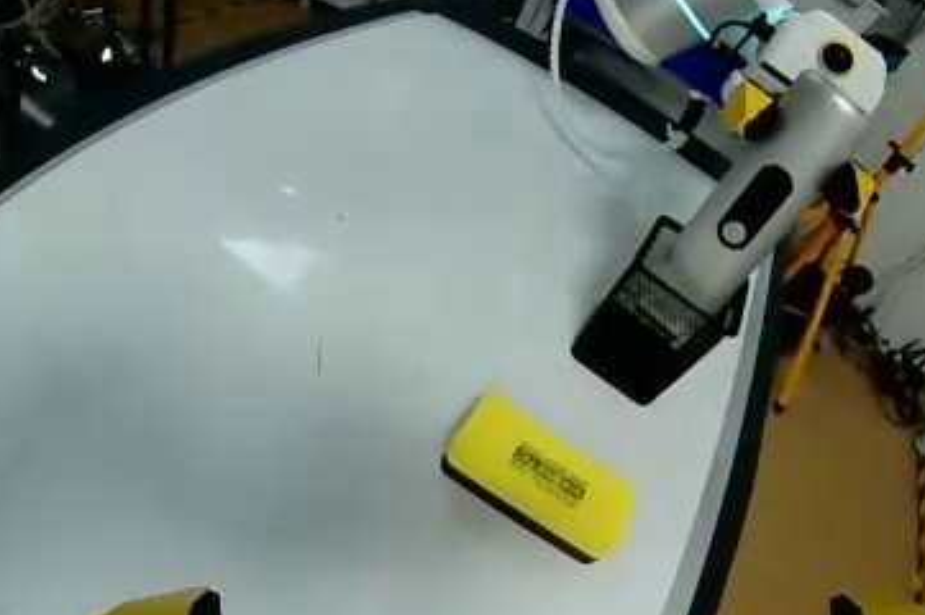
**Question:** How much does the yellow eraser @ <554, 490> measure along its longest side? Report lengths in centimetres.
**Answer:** 11 centimetres

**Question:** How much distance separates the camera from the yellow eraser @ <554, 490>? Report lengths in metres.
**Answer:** 0.29 metres

